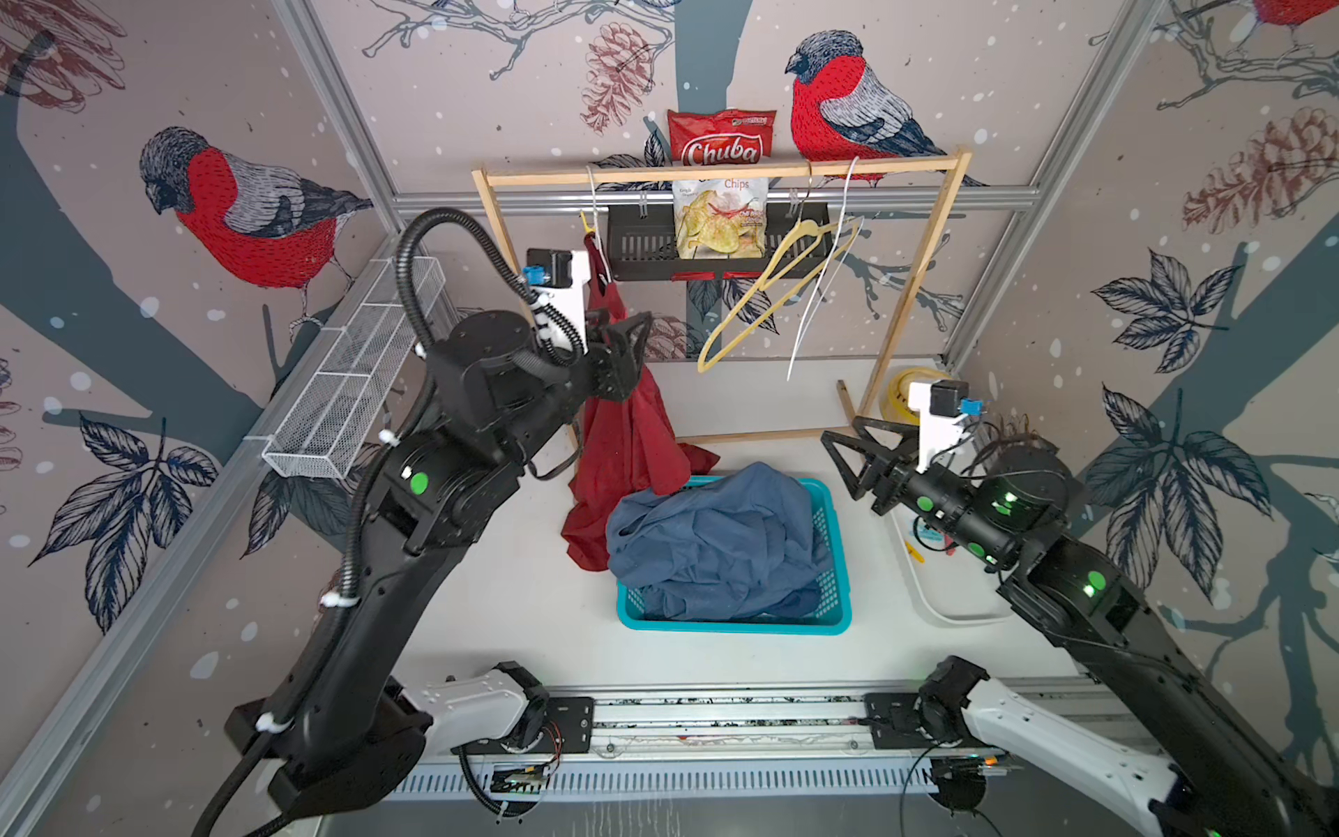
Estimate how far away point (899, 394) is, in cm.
112.8
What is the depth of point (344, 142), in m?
0.840
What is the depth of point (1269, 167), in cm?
59.0
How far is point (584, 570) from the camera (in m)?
0.904
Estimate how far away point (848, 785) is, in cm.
70.8
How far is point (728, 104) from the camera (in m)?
0.857
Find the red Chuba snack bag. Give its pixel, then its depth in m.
(736, 136), 0.855 m
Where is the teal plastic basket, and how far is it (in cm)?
(832, 615), 79.3 cm
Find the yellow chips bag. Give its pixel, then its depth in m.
(714, 217), 0.870 m
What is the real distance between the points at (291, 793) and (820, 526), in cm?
73.0
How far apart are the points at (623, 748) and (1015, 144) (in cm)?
119.5
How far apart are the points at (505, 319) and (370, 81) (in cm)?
71.9
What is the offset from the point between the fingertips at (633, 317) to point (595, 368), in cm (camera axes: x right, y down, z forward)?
-2.7, 6.1, -7.8
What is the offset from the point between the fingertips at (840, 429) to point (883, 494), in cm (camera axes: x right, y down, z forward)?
2.1, 6.3, -7.9
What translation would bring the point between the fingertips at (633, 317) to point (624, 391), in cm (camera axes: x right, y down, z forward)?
-0.1, 8.2, -7.5
